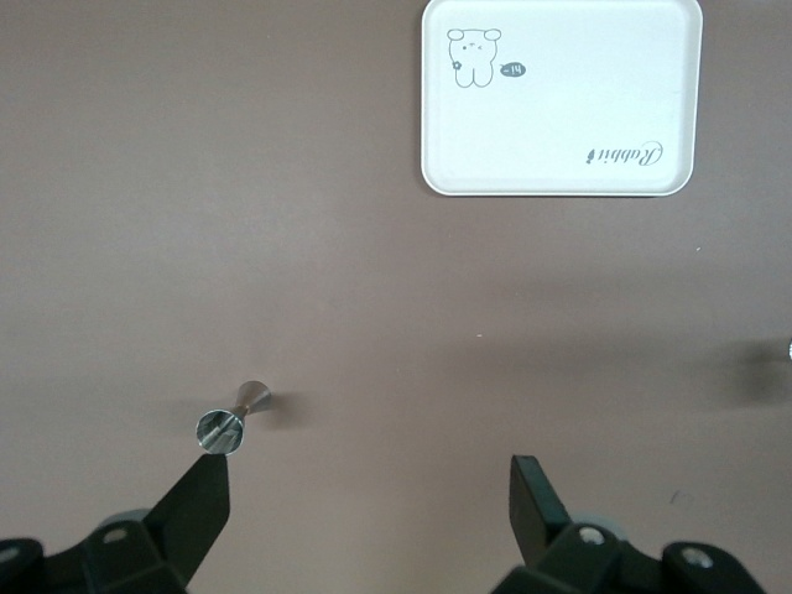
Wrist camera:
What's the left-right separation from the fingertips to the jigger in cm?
17.1 centimetres to the left
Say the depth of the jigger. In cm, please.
48.1 centimetres
